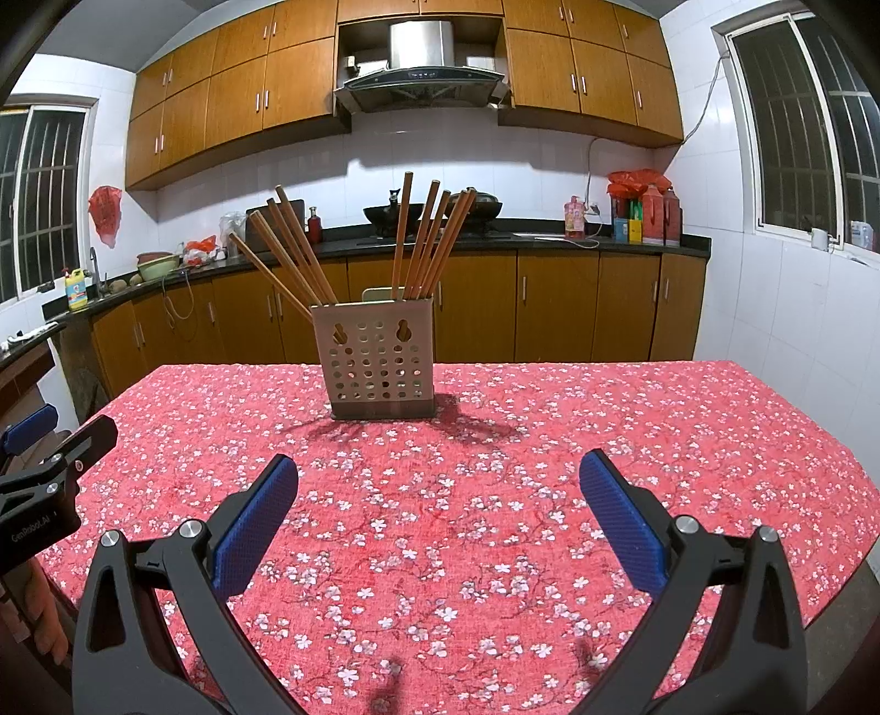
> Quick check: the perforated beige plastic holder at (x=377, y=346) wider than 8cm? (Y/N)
Y.
